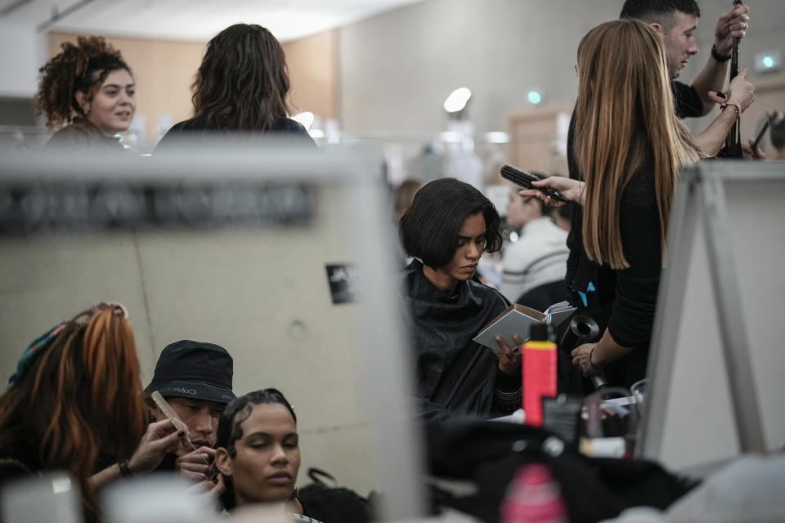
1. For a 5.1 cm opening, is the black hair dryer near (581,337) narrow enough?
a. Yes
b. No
b
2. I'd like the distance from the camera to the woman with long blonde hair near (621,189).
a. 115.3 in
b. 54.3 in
a
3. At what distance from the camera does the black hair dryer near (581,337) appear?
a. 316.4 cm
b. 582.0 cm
a
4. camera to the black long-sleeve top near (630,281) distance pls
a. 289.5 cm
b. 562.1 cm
a
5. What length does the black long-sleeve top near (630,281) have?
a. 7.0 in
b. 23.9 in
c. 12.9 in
b
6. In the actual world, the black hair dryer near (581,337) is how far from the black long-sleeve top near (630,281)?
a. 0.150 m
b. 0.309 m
b
